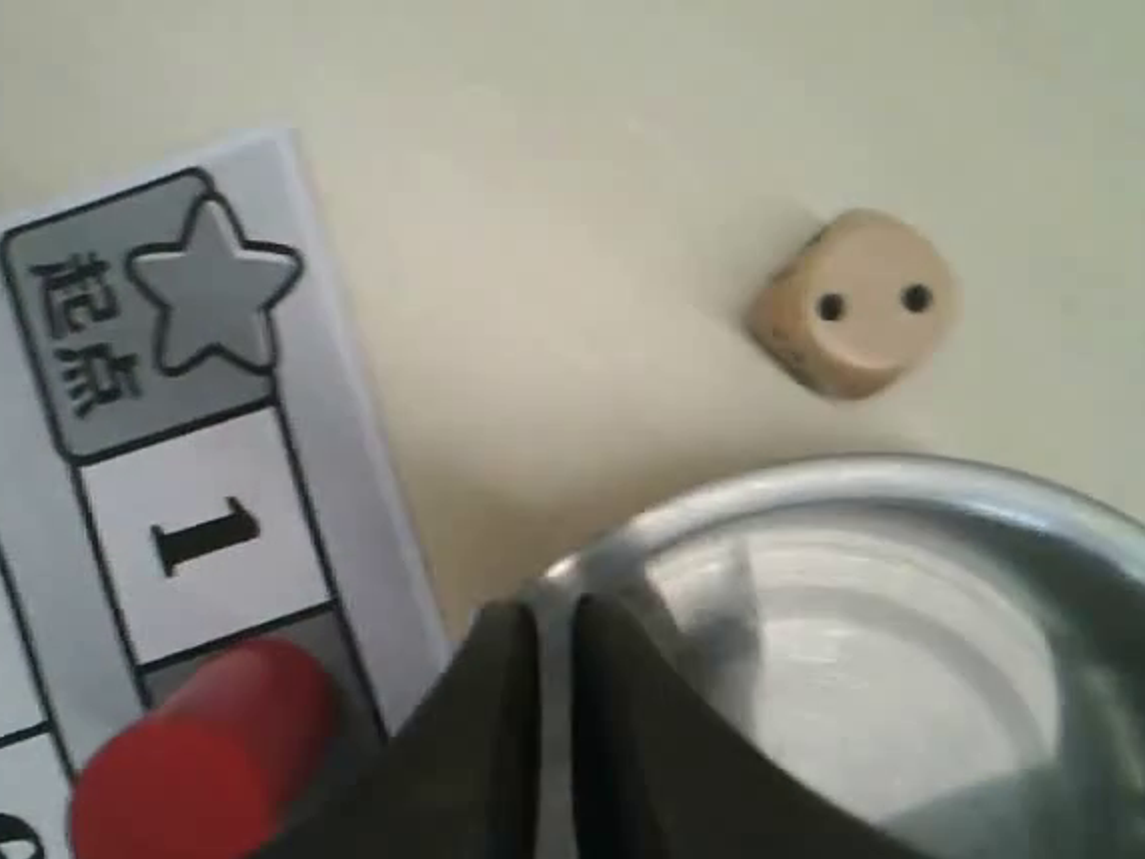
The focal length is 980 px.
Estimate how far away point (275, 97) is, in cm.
21.4
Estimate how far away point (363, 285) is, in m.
0.215
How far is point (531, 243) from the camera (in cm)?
21.6
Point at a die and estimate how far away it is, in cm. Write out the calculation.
Location: (853, 303)
Opposite edges: (791, 374), (925, 239)
Span in the image = √((925 − 791)² + (374 − 239)²) = 190 px
Real span ≈ 3.7 cm
Distance = focal length × real span ÷ span in the image = 980 × 3.7 ÷ 190 = 19.1 cm
